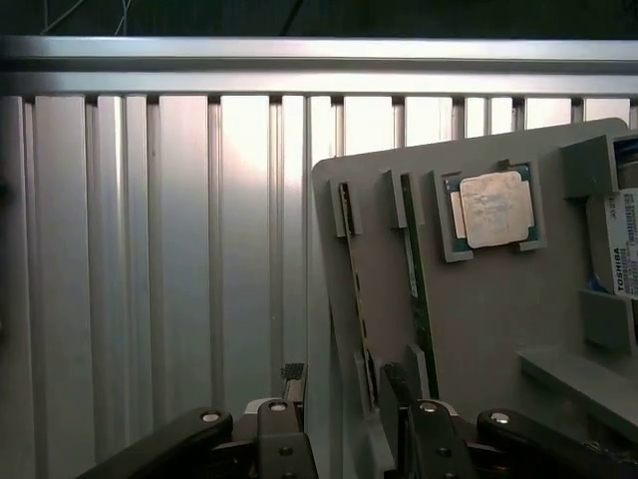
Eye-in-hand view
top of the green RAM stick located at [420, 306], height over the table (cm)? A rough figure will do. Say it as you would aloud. Three centimetres.
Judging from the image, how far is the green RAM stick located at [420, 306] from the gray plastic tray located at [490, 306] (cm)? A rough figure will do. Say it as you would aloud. Five centimetres.
